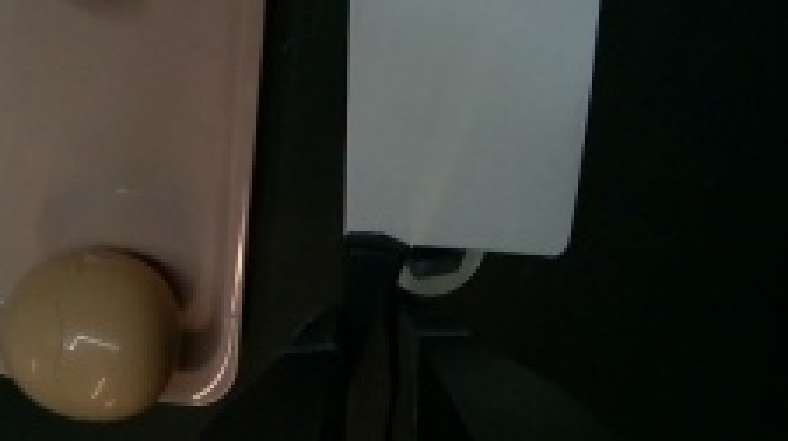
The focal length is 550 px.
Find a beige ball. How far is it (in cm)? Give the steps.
Position in the image: (92, 334)
Endpoints: (1, 336), (176, 336)
Apparent size = 176 - 1 = 175 px
True size: about 5.2 cm
Distance from the camera = focal length * true size / apparent size = 550 * 5.2 / 175 = 16.3 cm
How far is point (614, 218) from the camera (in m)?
0.177
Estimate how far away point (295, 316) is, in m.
0.191
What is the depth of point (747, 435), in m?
0.201
